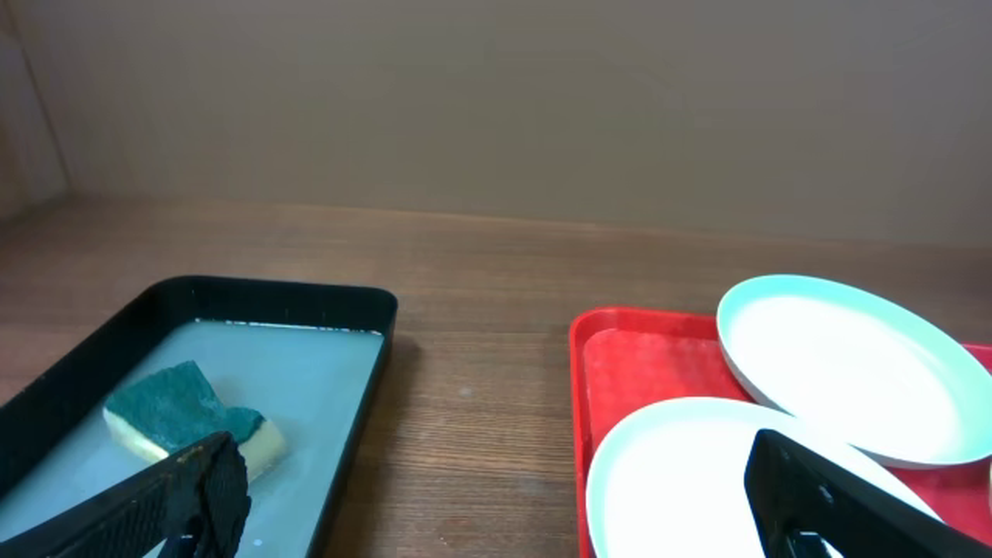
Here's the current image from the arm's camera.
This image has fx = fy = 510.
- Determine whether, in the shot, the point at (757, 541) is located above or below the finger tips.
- below
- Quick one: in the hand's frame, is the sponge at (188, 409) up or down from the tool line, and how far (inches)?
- down by 4.7 inches
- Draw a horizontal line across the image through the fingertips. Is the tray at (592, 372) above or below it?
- above
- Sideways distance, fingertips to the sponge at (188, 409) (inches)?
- left by 6.9 inches
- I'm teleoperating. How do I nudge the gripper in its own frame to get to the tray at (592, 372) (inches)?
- right by 2.8 inches, down by 6.0 inches, forward by 9.2 inches
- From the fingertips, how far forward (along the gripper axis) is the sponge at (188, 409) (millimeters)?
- about 151 millimeters
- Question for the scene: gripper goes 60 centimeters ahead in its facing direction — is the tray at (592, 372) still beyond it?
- no
